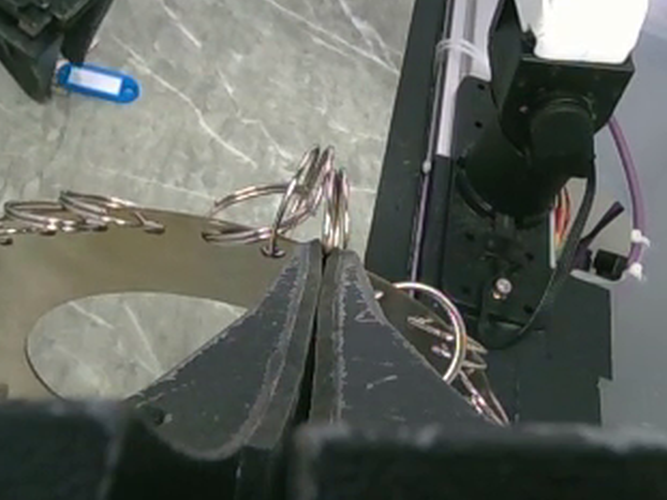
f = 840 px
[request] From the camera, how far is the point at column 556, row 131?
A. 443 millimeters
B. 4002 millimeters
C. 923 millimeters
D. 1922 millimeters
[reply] A. 443 millimeters
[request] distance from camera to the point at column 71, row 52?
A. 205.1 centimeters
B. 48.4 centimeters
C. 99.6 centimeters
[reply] B. 48.4 centimeters
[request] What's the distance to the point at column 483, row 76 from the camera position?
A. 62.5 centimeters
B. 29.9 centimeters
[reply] A. 62.5 centimeters
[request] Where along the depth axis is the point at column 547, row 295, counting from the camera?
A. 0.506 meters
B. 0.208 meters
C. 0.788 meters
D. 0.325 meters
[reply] A. 0.506 meters
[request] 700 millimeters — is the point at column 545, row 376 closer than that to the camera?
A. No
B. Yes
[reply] B. Yes
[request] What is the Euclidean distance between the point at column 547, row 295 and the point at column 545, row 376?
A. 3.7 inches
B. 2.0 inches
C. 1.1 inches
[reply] B. 2.0 inches
